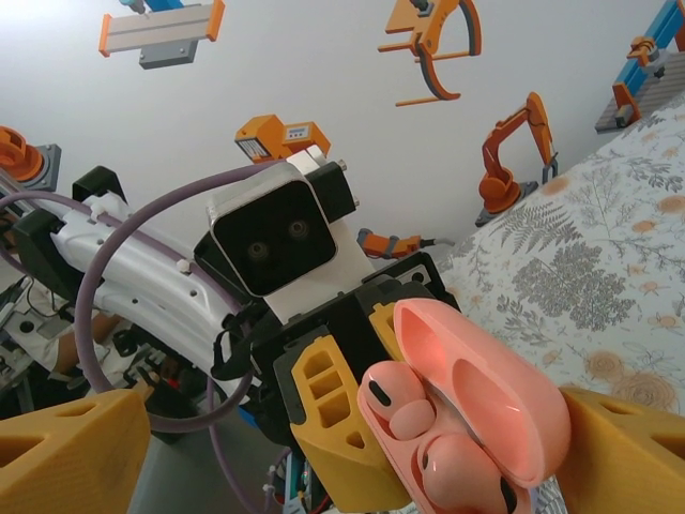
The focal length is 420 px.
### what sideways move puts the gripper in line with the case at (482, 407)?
right 1.2 inches

